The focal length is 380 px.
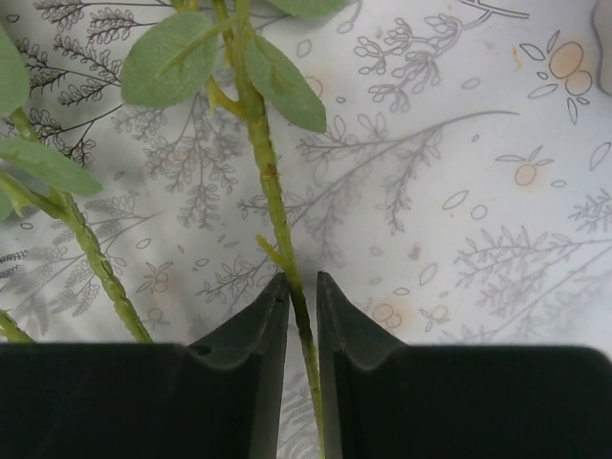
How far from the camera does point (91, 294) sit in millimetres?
151

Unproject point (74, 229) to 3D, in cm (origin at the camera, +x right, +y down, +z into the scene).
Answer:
(-8.8, -0.2, 14.2)

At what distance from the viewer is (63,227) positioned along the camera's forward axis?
0.14 m

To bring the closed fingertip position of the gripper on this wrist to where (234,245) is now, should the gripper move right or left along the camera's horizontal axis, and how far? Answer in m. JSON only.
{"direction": "left", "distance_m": 0.027}

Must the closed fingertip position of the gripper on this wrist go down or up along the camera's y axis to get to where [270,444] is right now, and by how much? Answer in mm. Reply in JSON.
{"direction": "down", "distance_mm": 25}

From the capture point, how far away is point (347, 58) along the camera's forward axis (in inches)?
5.22

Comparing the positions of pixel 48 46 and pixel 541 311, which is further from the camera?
pixel 541 311

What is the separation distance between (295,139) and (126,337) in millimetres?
107

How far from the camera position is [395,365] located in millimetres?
34

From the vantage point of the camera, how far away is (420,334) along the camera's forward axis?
0.16 metres

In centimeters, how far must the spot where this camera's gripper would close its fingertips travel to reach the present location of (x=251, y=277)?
2.1

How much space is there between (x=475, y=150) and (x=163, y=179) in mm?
118

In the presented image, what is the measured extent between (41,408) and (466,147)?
0.479 feet

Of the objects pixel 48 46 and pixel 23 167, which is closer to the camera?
pixel 23 167

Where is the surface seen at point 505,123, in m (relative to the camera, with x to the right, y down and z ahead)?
(0.075, -0.041, 0.140)

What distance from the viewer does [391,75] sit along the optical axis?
0.441ft

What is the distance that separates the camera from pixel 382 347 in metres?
0.08

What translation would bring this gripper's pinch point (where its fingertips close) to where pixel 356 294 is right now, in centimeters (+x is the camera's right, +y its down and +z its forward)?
(2.2, 0.6, 0.6)

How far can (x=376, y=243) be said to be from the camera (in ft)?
0.49

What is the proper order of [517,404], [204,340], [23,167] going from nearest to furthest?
[517,404]
[204,340]
[23,167]

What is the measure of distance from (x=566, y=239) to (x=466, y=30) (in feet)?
0.30

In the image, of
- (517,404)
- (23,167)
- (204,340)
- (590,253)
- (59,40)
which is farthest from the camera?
(590,253)

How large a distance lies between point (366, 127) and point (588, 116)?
0.278 ft

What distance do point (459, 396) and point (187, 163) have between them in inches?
5.06

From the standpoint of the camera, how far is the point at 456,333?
6.36 inches

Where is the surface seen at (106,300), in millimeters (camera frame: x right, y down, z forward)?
(-81, 27, 152)

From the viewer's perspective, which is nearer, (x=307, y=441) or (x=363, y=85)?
(x=363, y=85)
